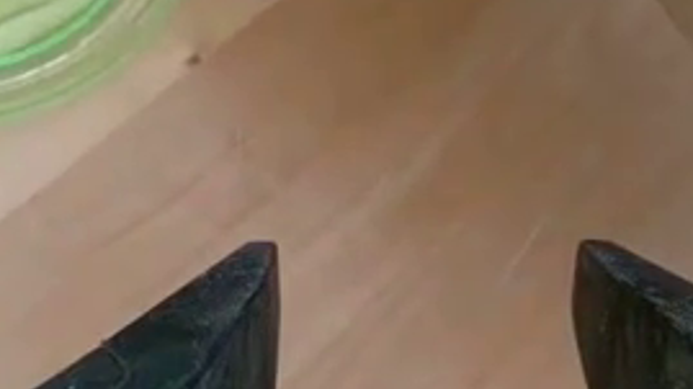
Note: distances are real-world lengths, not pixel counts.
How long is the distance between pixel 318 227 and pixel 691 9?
147 millimetres

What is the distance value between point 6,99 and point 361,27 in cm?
11.3

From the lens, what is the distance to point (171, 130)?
0.26 metres

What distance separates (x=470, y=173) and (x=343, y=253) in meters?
0.05

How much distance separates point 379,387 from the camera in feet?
0.89

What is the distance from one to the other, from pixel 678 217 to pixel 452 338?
0.10m

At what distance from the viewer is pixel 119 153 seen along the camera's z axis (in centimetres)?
25.2

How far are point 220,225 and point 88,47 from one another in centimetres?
6.7

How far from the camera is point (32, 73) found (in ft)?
0.80

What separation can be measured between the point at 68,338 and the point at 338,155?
0.324ft

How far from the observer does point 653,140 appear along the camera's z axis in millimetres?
310

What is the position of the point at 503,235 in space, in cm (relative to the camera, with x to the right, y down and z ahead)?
(5.4, 1.4, 28.9)

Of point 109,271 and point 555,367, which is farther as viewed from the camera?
point 555,367

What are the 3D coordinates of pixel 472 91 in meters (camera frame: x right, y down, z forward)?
(0.044, -0.036, 0.288)

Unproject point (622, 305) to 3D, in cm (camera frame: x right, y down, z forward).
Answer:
(3.0, 1.2, 9.2)

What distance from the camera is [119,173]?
0.25 metres

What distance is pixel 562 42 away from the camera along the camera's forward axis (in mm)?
300

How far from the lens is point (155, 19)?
25.7 centimetres

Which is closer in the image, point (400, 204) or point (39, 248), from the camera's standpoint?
point (39, 248)

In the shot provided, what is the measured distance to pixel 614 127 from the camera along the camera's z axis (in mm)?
305
